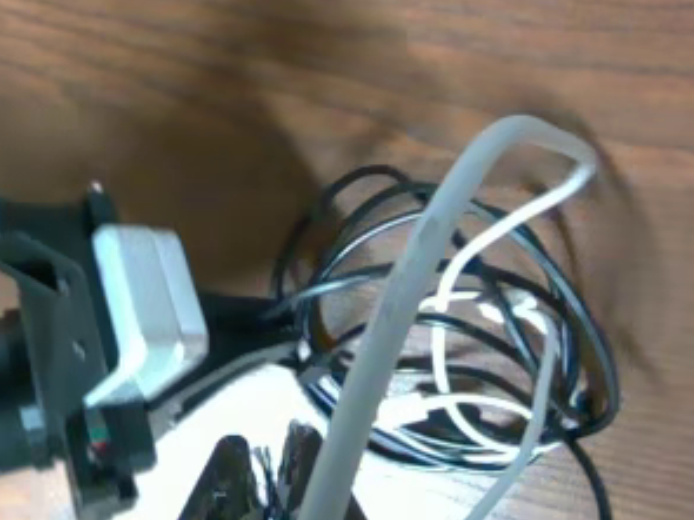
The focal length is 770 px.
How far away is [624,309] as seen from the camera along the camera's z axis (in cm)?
34.7

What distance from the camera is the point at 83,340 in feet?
0.703

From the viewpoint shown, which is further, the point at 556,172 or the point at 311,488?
the point at 556,172

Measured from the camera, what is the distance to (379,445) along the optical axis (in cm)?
36.4

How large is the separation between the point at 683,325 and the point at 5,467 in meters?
0.278

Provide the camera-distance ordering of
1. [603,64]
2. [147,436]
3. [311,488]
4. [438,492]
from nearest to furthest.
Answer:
1. [311,488]
2. [147,436]
3. [603,64]
4. [438,492]

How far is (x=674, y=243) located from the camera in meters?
0.342

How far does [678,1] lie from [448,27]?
9.4 centimetres

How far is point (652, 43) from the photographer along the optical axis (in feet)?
1.102

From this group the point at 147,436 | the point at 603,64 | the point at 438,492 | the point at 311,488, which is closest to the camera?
the point at 311,488

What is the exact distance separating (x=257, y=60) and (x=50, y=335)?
18.9cm

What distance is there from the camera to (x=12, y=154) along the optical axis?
0.389 meters

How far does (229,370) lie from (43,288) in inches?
3.46

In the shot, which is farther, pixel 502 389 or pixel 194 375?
pixel 502 389

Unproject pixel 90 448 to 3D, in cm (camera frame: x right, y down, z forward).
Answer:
(-8.5, 6.2, 24.5)

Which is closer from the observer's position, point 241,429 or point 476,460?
point 476,460

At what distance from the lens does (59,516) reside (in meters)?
0.403

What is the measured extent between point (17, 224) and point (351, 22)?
19.9cm

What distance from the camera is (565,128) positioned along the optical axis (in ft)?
1.130

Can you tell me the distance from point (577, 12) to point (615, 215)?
0.089 meters

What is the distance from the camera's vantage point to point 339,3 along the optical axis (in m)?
0.355

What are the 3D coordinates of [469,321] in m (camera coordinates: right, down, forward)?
(0.054, 0.027, 0.358)

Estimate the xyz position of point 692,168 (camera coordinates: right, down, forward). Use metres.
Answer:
(0.143, -0.039, 0.338)
